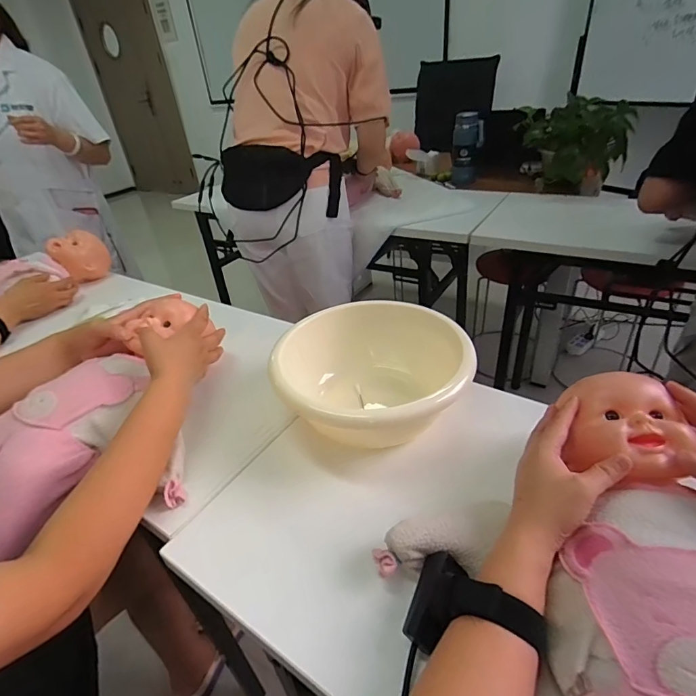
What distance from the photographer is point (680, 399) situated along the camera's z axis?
0.383 metres

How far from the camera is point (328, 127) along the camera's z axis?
1.044m

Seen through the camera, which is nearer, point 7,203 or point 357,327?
point 357,327

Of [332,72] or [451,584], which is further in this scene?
[332,72]

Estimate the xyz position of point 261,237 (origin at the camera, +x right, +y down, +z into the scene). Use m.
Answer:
(-0.231, -0.296, 1.118)

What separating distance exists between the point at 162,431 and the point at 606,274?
1225mm

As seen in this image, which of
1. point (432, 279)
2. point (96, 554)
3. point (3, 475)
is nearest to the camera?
point (96, 554)

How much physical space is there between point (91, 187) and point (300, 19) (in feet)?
3.044

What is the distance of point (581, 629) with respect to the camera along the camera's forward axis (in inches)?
11.56

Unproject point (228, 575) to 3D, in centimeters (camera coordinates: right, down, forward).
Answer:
(-11.5, 21.8, 40.2)

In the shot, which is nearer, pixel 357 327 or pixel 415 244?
pixel 357 327

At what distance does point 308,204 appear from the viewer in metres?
1.060

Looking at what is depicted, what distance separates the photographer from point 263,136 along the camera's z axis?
1084mm

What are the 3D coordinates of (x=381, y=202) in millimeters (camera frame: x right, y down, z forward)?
(116, -504, 1451)

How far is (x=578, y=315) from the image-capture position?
2.099 metres

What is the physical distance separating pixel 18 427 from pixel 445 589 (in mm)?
504

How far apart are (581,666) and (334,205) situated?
1025mm

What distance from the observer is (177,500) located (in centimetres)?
46.1

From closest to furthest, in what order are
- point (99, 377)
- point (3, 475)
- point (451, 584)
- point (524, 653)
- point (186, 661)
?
1. point (524, 653)
2. point (451, 584)
3. point (3, 475)
4. point (99, 377)
5. point (186, 661)

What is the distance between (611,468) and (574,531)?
6.0 centimetres

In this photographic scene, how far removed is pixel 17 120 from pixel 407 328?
4.143 feet

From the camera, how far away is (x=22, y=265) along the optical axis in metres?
0.930

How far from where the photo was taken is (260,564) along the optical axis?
0.412m
